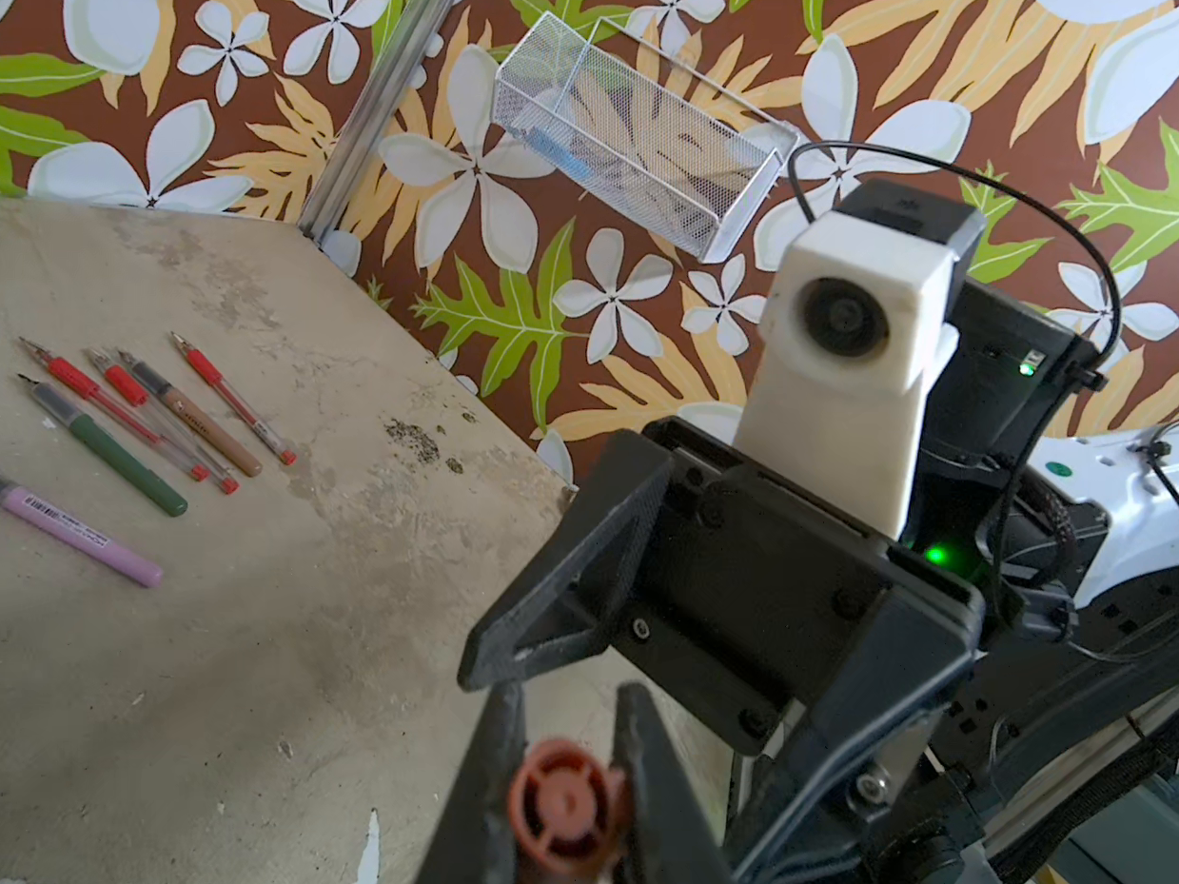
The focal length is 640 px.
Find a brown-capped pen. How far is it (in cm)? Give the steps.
Pixel: (147, 376)
Edge pixels: (118, 351), (259, 473)
Span in the image = √((259 − 118)² + (473 − 351)²) = 186 px
Actual span ≈ 12.4 cm
Distance = focal length × actual span / span in the image = 640 × 12.4 / 186 = 42.7 cm
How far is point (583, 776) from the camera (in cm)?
7.2
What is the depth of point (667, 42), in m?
0.70
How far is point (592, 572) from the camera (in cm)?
18.4
